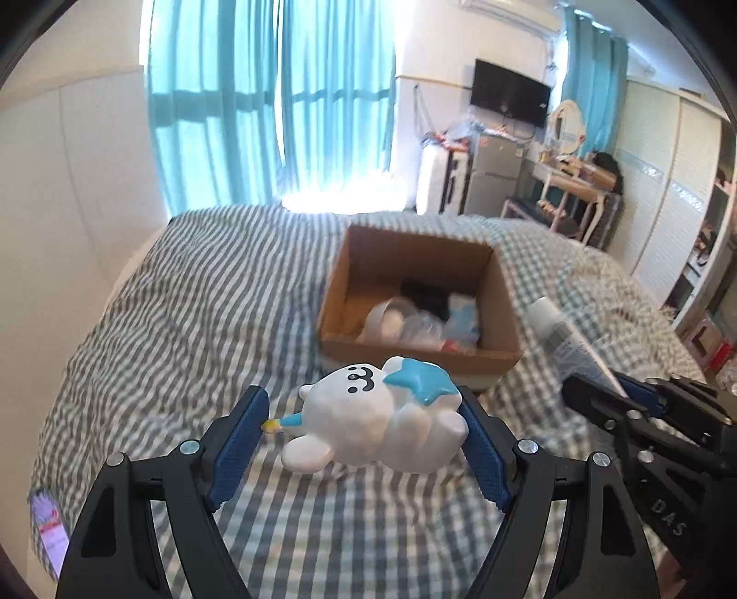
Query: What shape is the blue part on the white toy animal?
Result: It is shaped like a star.
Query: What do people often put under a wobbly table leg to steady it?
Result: A folded piece of paper
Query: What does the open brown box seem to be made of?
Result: It seems to be made of cardboard.
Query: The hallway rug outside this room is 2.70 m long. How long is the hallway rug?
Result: The hallway rug is 2.70 m long.
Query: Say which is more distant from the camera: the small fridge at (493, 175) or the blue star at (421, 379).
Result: The small fridge
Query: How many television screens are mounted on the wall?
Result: There is one television screen.
